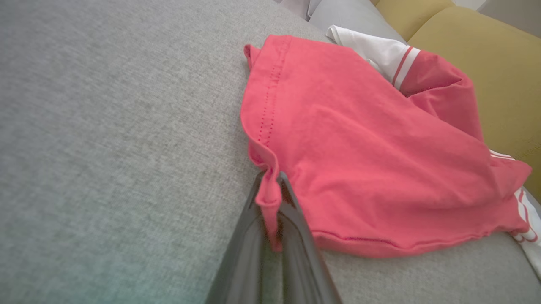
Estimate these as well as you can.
What's the additional depth of the spot at [335, 45] compared with the spot at [159, 30]?
42mm
Give me the range from the camera to the spot at [246, 197].
94mm
In this picture, how far from the camera is the spot at [253, 54]?
134mm
